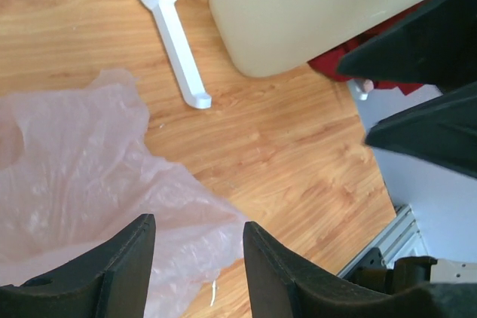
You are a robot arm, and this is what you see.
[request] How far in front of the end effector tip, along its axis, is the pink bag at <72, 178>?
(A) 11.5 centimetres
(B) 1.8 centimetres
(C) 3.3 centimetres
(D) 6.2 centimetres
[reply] (A) 11.5 centimetres
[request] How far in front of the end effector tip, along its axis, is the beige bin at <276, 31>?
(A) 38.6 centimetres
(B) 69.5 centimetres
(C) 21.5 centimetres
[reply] (A) 38.6 centimetres
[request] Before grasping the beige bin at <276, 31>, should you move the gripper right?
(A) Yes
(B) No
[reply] (A) Yes
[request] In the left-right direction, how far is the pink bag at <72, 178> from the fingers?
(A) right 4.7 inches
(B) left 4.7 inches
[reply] (B) left 4.7 inches
